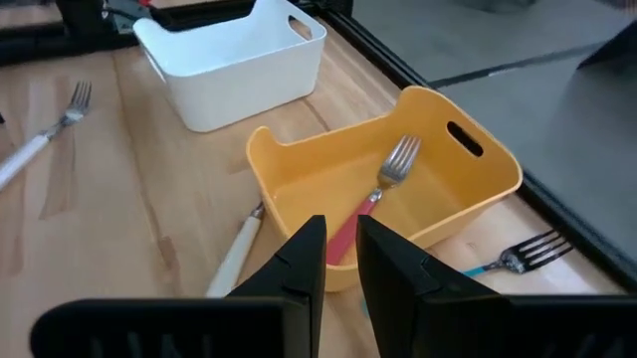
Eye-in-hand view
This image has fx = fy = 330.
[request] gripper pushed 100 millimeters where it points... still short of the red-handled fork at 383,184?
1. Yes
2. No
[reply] 1
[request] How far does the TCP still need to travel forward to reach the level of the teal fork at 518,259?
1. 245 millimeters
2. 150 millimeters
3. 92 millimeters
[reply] 2
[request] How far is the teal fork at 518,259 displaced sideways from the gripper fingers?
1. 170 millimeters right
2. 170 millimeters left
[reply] 1
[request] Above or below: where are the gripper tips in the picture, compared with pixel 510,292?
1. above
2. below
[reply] 1
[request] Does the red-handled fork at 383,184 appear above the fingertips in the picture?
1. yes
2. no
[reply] 1
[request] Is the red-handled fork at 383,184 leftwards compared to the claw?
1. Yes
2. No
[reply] 2
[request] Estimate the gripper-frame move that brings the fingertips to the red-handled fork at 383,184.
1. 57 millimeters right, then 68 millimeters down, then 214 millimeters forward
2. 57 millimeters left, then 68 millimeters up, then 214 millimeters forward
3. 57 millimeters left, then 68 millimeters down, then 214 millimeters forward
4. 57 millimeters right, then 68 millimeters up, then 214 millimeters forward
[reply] 1
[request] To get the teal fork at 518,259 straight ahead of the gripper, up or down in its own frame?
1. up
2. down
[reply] 2
